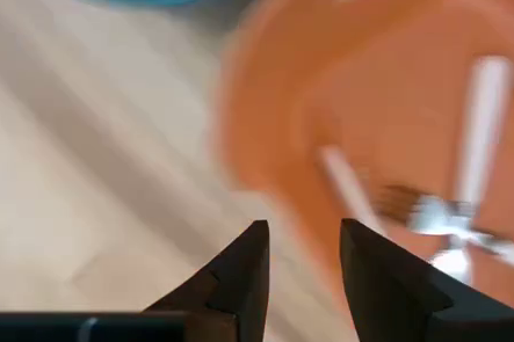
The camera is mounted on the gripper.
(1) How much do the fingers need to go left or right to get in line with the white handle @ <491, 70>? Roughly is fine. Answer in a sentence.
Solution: The horizontal offset in the image from the tool tip to the white handle @ <491, 70> is 12 centimetres right.
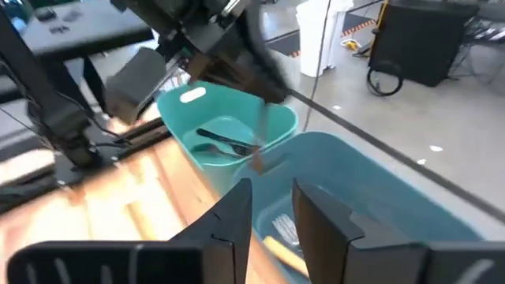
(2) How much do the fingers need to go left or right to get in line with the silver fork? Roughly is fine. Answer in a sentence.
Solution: The horizontal offset in the image from the tool tip to the silver fork is 4 centimetres right.
